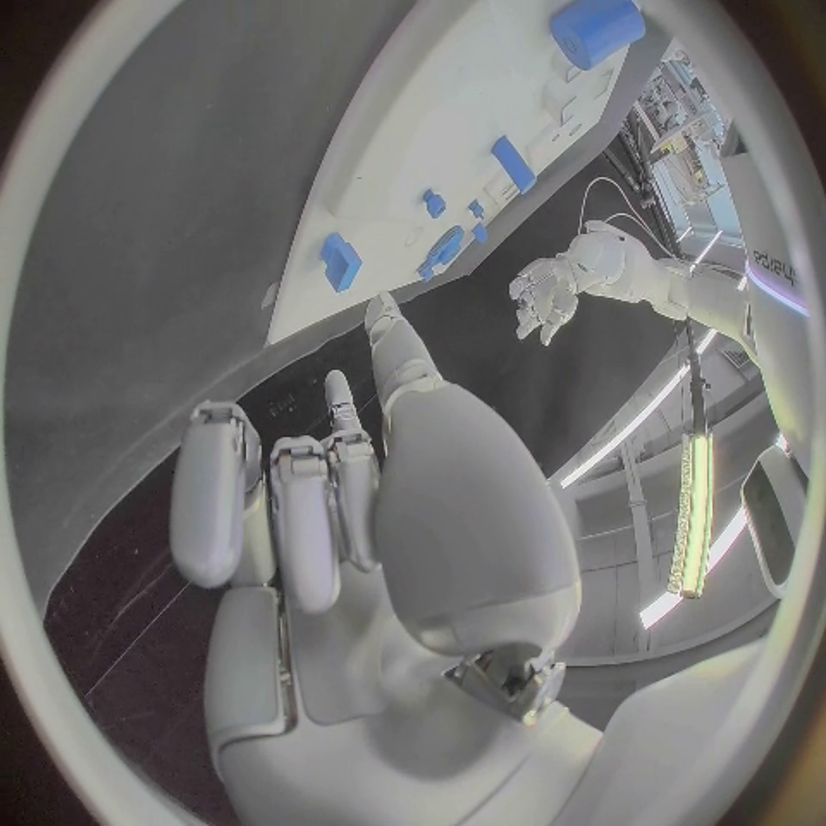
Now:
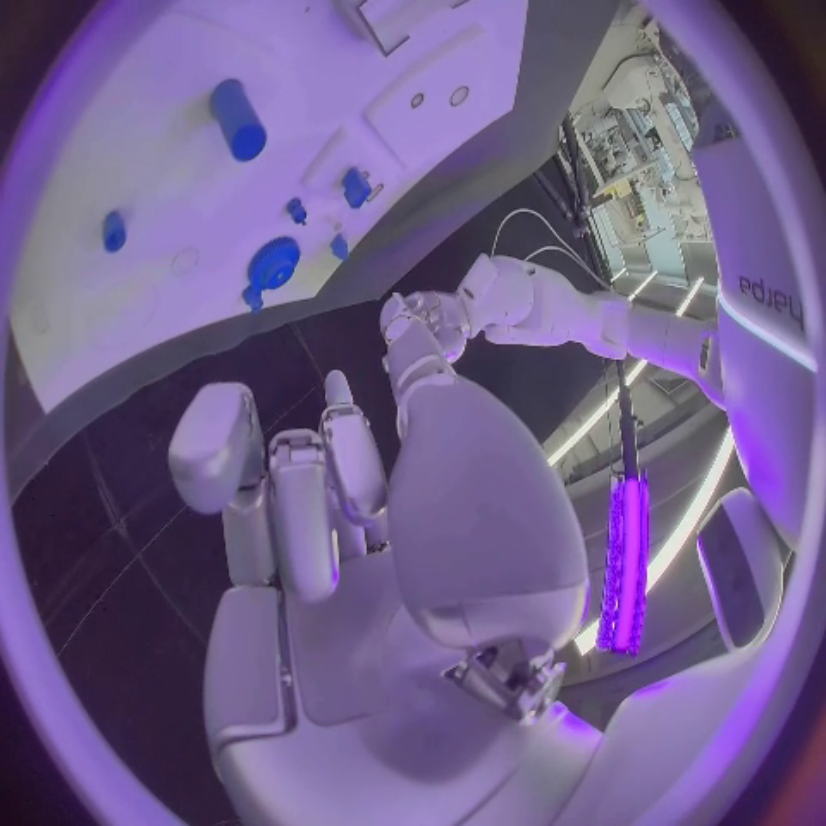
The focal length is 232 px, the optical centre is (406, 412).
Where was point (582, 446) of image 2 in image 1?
[652, 422]
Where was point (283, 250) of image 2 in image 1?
[456, 236]
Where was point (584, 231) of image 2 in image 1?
[650, 202]
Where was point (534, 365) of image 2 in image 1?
[609, 333]
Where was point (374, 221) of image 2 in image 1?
[499, 211]
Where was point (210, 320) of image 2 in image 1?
[391, 286]
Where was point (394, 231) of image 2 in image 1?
[504, 217]
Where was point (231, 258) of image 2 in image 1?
[428, 238]
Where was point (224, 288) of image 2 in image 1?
[412, 260]
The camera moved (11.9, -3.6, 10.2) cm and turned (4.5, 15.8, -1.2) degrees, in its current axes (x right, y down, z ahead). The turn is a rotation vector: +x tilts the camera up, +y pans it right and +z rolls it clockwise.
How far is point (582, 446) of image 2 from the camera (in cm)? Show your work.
In image 1: (652, 422)
Lens distortion: too large to triangulate
Depth by eye: about 257.1 cm
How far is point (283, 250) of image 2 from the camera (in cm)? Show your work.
In image 1: (456, 236)
Lens distortion: too large to triangulate
Depth by eye: about 19.5 cm
